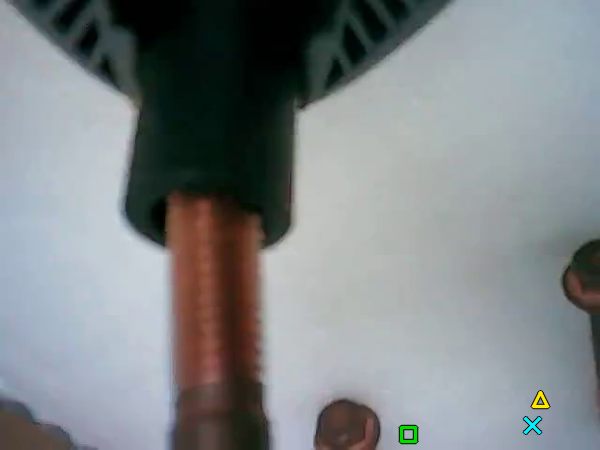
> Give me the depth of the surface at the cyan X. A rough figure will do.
19 centimetres
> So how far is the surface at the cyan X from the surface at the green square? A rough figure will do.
6 centimetres
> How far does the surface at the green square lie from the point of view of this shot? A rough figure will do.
19 centimetres
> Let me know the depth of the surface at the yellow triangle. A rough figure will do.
19 centimetres
